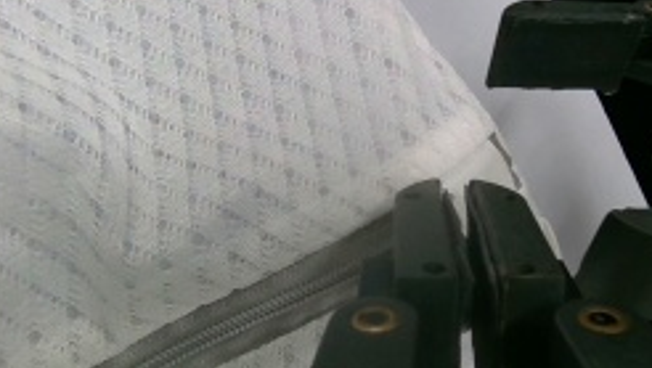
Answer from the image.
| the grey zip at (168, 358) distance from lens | 10.9 centimetres |
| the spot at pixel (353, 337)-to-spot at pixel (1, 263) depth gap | 2.5 centimetres |
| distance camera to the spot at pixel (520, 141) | 24.3 centimetres |
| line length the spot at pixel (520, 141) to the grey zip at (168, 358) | 18.3 centimetres |
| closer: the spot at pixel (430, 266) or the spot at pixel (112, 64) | the spot at pixel (430, 266) |
